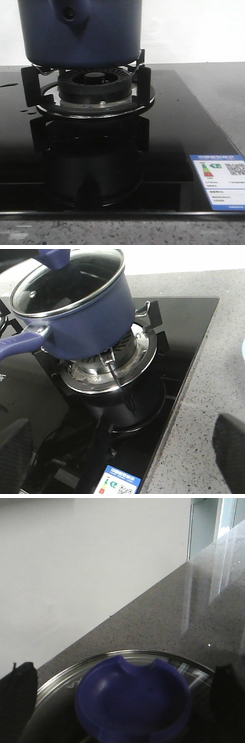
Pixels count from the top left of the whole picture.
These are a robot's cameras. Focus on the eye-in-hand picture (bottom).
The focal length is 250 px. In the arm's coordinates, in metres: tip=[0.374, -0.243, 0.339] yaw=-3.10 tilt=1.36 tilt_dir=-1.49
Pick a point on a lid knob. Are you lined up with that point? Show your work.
Lid knob: at (133, 699)
Going straight down, the gripper lands at: (131, 721)
Offset right in the image ≈ 0.003 m
Offset up in the image ≈ 0.013 m
Image right, in the arm's axes = (cos(yaw), sin(yaw)) = (cos(-3.10), sin(-3.10)) = (-0.999, -0.042)
Image up, in the arm's axes = (-sin(yaw), cos(yaw)) = (0.042, -0.999)
Move = offset right * image right + offset up * image up = 0.003 * (-0.999, -0.042) + 0.013 * (0.042, -0.999) = (-0.002, -0.013) m
Goal = tip + move = (0.374, -0.243) + (-0.002, -0.013) = (0.372, -0.256) m
Distance to move = sqrt((-0.002)^2 + (-0.013)^2) = 0.013 m
Lined up (within 0.02 m)? 0.013 < 0.02, so yes
